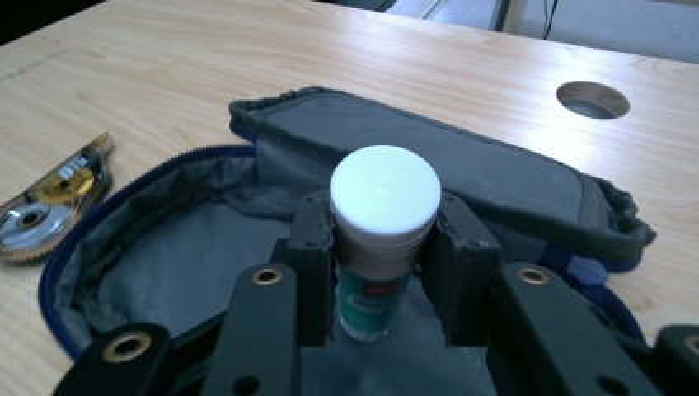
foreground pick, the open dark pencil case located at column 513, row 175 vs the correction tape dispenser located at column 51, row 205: open dark pencil case
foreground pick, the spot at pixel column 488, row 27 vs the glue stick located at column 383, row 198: glue stick located at column 383, row 198
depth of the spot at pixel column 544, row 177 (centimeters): 17.9
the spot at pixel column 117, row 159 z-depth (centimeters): 25.4
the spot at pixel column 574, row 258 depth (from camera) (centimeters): 13.9
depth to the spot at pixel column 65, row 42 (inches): 15.4
